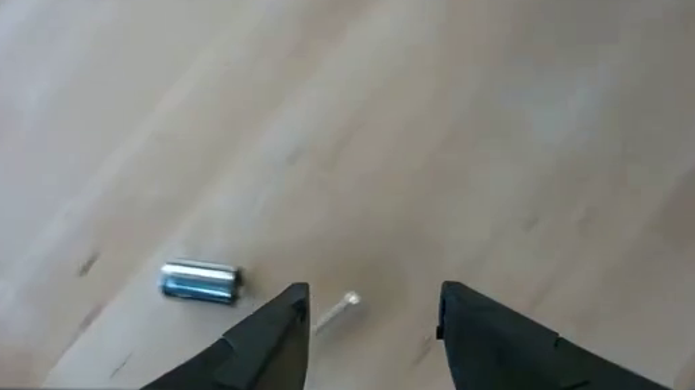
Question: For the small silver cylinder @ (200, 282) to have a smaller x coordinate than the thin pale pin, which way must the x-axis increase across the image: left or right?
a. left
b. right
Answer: b.

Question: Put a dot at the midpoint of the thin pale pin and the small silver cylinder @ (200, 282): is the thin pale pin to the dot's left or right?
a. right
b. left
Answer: a.

